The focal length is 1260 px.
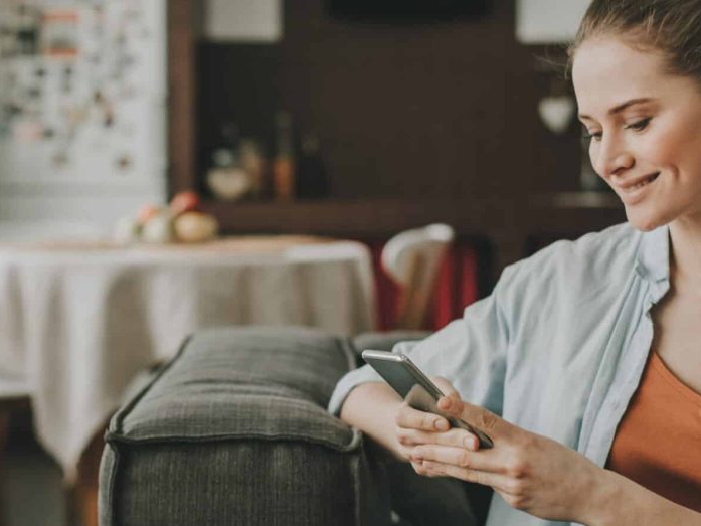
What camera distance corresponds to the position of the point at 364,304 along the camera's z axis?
331 centimetres

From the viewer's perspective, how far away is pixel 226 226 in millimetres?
4548

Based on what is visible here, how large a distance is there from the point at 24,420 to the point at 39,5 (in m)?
1.52

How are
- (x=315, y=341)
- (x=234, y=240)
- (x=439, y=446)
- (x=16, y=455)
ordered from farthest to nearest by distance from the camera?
(x=16, y=455) → (x=234, y=240) → (x=315, y=341) → (x=439, y=446)

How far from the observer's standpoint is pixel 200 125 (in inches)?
197

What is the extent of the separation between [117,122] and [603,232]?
3.45 meters

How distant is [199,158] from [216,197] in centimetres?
33

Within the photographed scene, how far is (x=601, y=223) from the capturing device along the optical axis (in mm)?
4485

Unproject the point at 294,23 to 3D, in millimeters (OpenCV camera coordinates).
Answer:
(-223, -947, 4966)

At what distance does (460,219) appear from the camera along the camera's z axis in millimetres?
4519

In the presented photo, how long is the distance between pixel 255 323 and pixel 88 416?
18.5 inches

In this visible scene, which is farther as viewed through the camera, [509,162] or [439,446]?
[509,162]

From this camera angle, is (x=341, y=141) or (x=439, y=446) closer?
(x=439, y=446)

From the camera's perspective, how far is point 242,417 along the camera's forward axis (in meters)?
1.28

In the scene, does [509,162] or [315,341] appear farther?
[509,162]

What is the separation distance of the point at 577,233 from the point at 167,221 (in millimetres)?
1667

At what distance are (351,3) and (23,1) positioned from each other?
1.25 metres

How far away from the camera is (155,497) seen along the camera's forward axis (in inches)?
49.3

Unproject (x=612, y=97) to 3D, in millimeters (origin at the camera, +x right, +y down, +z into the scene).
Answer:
(257, -162, 1232)

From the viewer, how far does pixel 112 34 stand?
15.2 feet

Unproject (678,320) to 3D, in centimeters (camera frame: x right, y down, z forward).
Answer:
(35, 6, 135)

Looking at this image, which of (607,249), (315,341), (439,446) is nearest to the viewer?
(439,446)

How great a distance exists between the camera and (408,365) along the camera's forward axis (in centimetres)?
112
